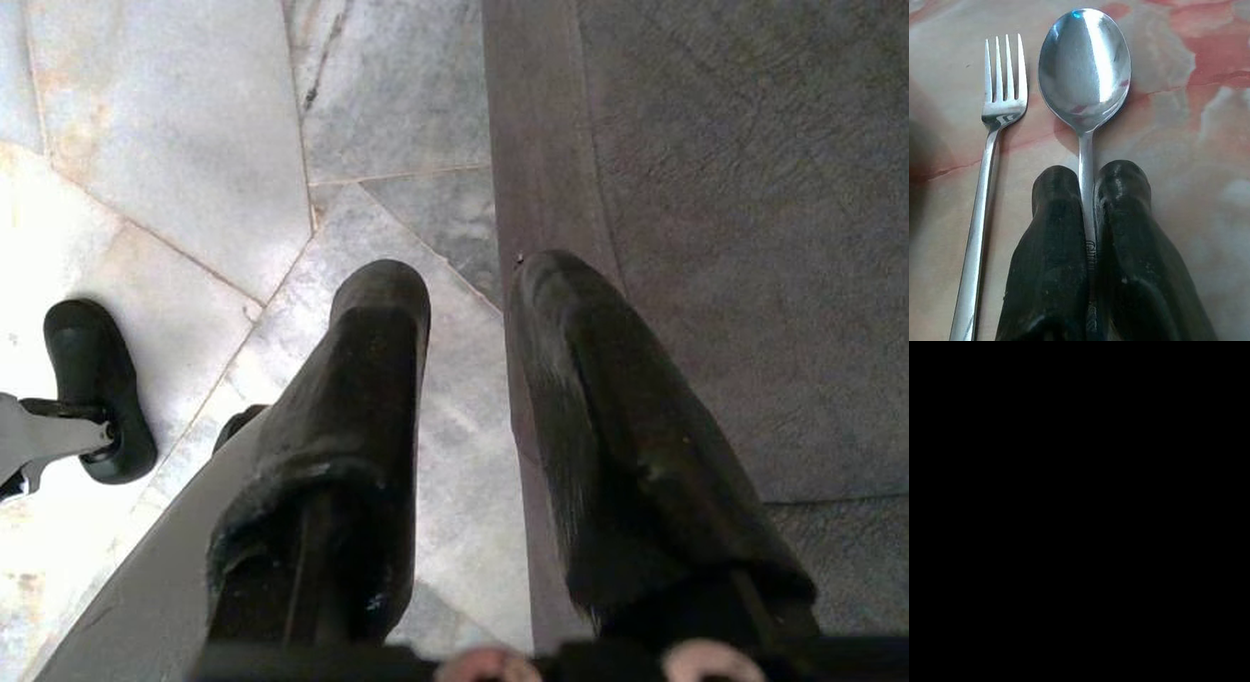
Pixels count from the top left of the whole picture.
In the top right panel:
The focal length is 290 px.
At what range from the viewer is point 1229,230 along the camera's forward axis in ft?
0.288

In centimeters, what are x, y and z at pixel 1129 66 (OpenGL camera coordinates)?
(2.1, 4.4, -12.2)

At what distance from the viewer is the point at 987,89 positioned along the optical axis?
13.1 cm

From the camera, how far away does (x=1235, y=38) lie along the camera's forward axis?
0.427ft

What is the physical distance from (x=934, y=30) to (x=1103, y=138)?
0.135 metres

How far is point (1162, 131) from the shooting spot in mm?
110

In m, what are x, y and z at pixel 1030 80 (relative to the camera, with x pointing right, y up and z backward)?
(-0.023, 0.042, -0.133)

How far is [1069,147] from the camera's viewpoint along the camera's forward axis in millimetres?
112

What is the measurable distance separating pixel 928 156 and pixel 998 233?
0.051 metres

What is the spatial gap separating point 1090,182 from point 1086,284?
0.173ft

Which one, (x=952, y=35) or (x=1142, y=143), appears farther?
(x=952, y=35)

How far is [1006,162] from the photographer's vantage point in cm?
11.2

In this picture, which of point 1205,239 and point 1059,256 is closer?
point 1059,256

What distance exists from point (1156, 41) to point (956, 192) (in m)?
0.111

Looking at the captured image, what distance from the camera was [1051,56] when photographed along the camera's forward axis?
12.2cm

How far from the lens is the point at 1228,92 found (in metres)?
0.115

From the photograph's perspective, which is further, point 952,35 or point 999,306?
point 952,35
